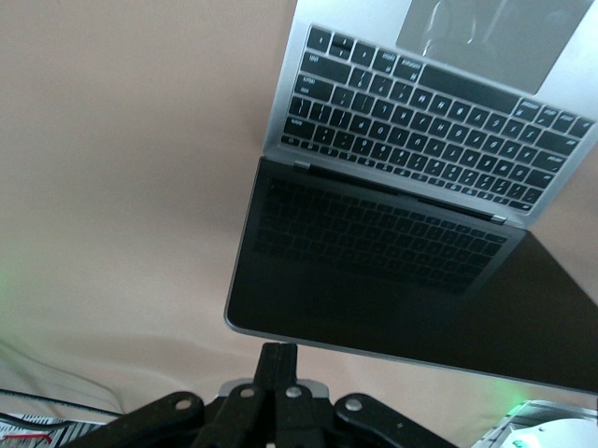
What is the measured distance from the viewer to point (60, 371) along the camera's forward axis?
51.3 centimetres

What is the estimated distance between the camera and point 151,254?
40.5cm

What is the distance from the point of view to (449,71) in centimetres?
30.3

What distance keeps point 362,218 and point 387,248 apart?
39 millimetres

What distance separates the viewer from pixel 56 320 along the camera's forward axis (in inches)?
18.06

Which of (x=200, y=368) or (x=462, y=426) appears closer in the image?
(x=200, y=368)

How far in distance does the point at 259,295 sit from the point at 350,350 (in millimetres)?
56

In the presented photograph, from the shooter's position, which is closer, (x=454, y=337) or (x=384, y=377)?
(x=454, y=337)

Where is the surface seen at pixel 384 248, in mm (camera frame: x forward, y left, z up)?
(273, -62, -16)

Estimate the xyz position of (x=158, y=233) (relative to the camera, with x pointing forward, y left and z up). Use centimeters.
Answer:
(39.1, 15.5, -0.6)

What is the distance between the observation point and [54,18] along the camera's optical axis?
0.28 meters

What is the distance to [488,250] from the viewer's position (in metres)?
0.32

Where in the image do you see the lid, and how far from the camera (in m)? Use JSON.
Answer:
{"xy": [374, 280], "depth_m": 0.236}

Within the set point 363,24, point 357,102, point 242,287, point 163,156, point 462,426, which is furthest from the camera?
point 462,426

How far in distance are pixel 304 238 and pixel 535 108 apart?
0.25m

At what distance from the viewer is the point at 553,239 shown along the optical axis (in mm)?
404

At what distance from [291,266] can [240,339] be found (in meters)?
0.30

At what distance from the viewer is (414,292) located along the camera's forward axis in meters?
0.24
